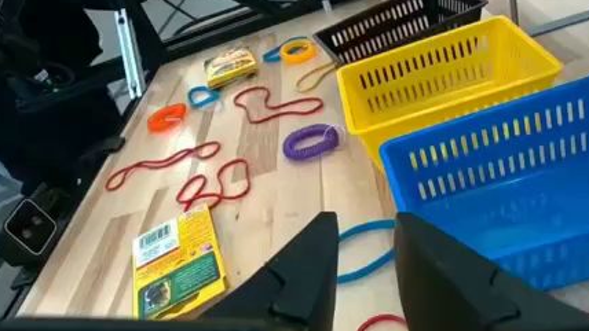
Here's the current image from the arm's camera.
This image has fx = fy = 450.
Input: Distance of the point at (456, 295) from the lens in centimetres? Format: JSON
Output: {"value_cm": 6.6}
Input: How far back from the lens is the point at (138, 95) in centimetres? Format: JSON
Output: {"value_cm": 70.5}
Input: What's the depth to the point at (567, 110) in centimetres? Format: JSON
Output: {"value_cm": 27.5}
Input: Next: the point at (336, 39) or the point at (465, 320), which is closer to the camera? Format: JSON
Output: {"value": "point at (465, 320)"}
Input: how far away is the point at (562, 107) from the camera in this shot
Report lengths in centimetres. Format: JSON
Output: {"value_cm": 27.5}
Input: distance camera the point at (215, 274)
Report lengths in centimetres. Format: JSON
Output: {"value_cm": 32.7}
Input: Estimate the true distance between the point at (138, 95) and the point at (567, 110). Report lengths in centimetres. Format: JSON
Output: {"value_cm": 60.4}
